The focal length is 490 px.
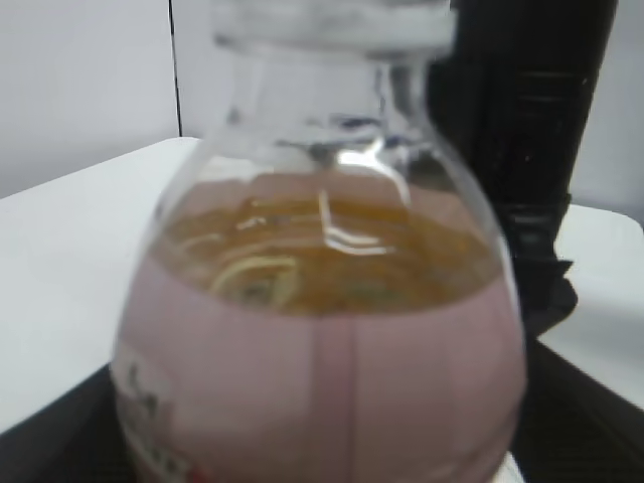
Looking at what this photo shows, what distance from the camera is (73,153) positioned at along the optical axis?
1.586ft

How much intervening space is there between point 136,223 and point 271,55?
0.652ft

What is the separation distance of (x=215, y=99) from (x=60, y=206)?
0.746 ft

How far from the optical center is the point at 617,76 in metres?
0.39

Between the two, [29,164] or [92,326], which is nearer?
[92,326]

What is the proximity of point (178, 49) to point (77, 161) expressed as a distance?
0.553ft

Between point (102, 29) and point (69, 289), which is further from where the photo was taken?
point (102, 29)

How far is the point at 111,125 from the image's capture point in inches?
20.16

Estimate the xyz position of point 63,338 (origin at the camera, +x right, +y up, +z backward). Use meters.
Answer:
(-0.136, -0.058, -0.259)

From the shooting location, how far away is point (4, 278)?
297 mm

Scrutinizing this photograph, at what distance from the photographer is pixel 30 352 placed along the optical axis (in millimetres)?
248

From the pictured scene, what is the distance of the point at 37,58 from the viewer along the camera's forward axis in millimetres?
427

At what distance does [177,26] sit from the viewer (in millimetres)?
545

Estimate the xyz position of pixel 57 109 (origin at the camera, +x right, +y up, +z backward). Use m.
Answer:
(-0.245, 0.109, -0.456)

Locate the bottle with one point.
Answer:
(322, 343)

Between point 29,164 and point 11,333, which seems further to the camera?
point 29,164

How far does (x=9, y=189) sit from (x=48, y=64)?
0.12m

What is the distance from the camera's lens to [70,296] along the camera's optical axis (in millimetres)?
290
